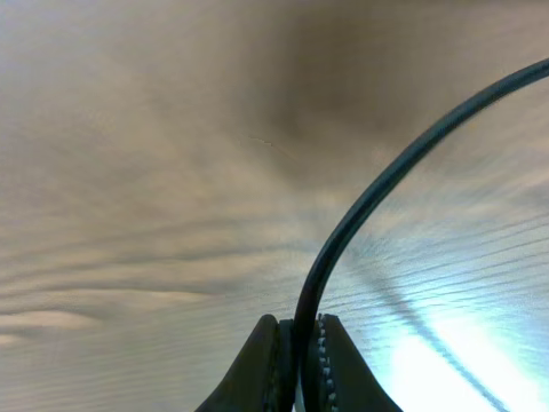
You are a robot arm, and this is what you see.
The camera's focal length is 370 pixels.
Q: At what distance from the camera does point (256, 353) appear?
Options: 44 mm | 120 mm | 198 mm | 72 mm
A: 72 mm
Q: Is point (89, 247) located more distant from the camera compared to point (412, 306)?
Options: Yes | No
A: Yes
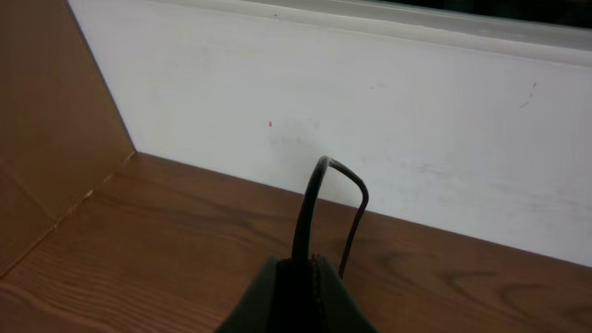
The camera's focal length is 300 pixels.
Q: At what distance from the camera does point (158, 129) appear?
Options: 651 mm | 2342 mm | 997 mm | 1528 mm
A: 651 mm
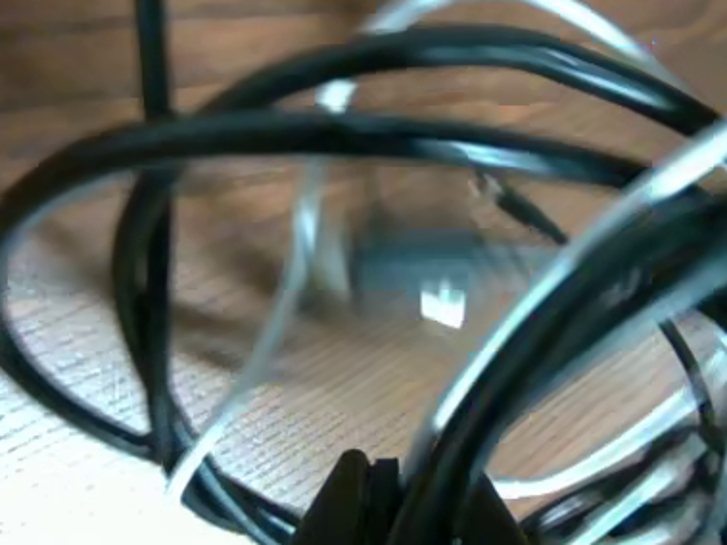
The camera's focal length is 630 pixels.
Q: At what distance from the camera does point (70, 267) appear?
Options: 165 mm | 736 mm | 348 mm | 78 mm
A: 165 mm
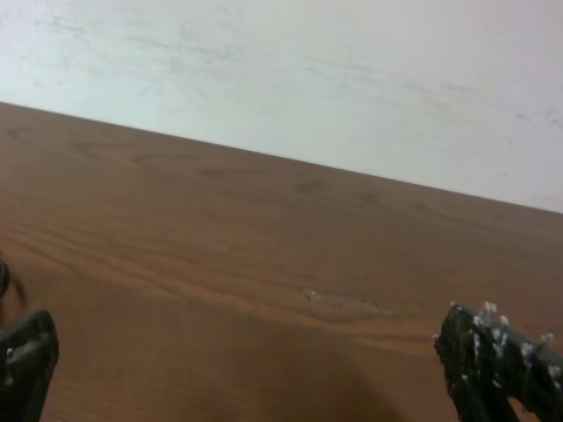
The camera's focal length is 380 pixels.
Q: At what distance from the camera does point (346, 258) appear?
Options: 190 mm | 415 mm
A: 415 mm
